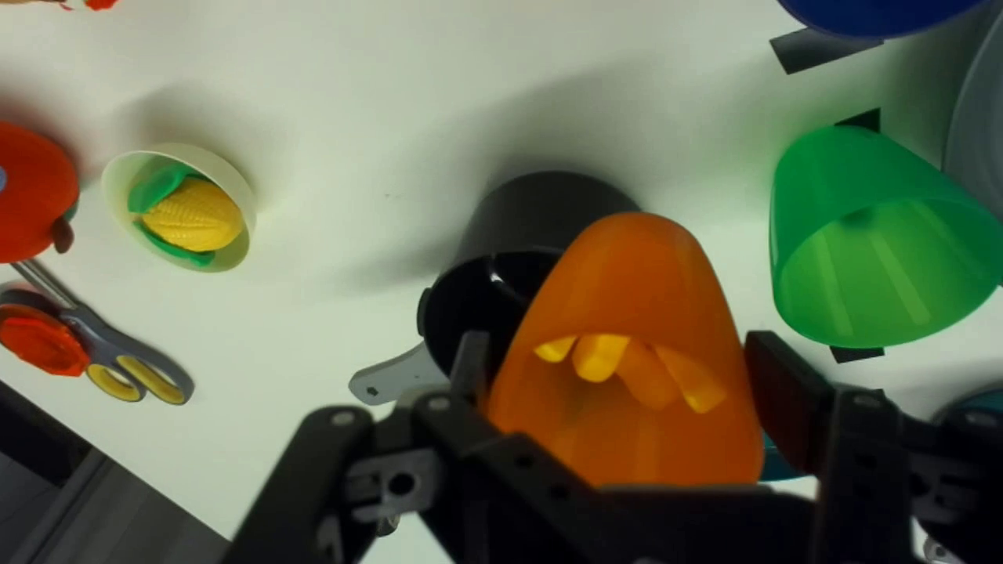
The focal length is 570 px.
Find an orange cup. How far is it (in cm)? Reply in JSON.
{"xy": [635, 273], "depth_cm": 15.6}
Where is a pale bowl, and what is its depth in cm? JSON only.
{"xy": [119, 187], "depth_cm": 31.4}
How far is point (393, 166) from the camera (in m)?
0.318
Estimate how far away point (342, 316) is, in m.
0.411
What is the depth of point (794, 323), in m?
0.250
